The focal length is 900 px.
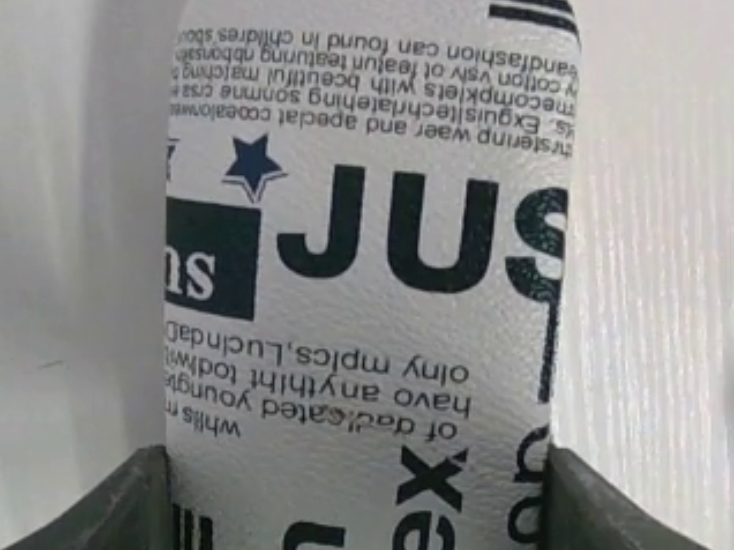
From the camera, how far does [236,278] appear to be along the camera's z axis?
13.0 cm

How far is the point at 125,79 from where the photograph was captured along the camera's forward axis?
0.156 m

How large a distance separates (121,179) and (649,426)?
0.130 metres

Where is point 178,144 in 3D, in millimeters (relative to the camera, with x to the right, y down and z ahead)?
(-27, -19, 133)

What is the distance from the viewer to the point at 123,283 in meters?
0.160

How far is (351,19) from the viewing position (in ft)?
0.414

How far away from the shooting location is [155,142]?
0.522 ft

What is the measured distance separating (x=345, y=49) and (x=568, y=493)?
70 millimetres

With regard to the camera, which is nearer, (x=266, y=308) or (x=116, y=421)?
(x=266, y=308)

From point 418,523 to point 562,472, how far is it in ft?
0.077

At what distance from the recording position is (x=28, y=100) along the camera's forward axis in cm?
15.1

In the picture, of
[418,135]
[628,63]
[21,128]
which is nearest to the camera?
[418,135]

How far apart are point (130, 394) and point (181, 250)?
41 millimetres

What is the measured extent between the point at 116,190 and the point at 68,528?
0.223ft

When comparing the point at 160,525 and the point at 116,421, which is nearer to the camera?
the point at 160,525

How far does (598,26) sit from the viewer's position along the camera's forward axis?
0.626 ft

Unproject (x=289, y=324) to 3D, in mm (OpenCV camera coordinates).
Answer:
(-11, 7, 128)

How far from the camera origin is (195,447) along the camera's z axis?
136mm

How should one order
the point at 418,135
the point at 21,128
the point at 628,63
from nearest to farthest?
the point at 418,135 → the point at 21,128 → the point at 628,63

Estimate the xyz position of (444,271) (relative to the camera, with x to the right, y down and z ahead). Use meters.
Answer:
(0.010, 0.000, 0.125)

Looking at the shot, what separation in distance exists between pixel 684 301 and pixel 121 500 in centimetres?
14.0

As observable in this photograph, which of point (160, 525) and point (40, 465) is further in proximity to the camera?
point (40, 465)

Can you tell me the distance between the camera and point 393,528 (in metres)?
0.130
